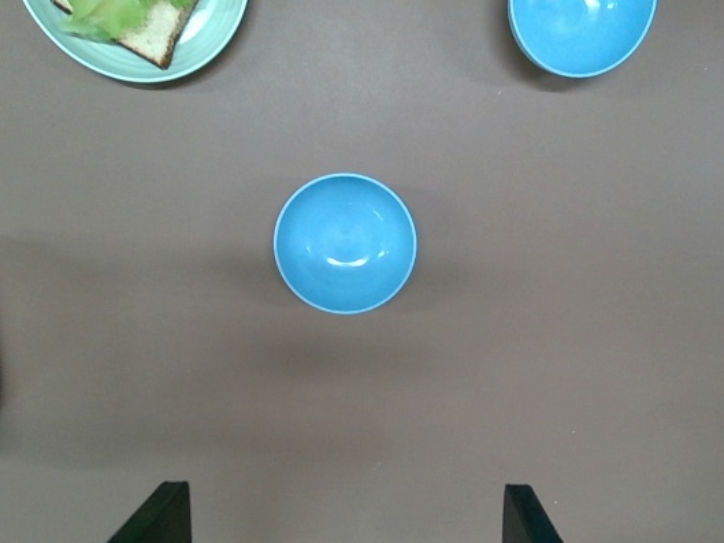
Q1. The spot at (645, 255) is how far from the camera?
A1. Approx. 575 millimeters

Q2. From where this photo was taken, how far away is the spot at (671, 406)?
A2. Approx. 618 millimeters

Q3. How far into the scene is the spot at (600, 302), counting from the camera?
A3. Approx. 585 millimeters

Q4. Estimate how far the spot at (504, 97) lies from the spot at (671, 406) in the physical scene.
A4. Approx. 419 millimeters

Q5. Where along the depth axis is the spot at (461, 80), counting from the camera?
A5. Approx. 528 millimeters

